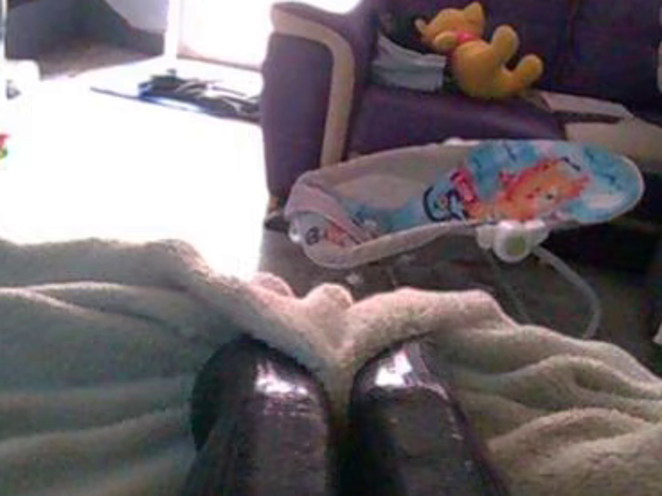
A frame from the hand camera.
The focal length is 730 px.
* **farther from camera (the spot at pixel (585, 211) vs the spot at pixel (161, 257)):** the spot at pixel (585, 211)
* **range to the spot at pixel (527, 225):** 1.28 metres
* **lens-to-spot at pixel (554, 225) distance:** 1.30 metres
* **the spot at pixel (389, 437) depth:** 0.07 metres
